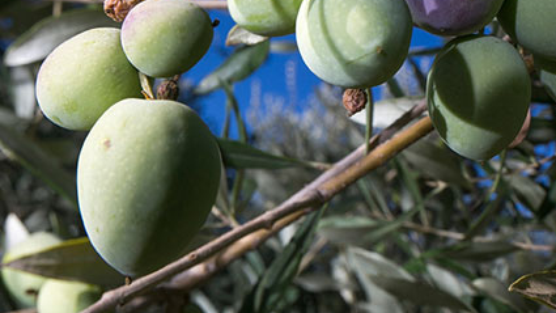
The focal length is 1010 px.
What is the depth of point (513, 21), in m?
0.160
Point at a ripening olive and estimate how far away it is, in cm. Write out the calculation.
Pixel: (147, 182)
Opposite edges: (124, 274), (165, 101)
Apparent size = √((165 - 124)² + (274 - 101)²) = 178 px
Actual size ≈ 2.4 cm
Depth = focal length · actual size / apparent size = 1010 · 2.4 / 178 = 13.6 cm
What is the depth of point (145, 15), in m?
0.147
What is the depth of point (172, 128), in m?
0.140
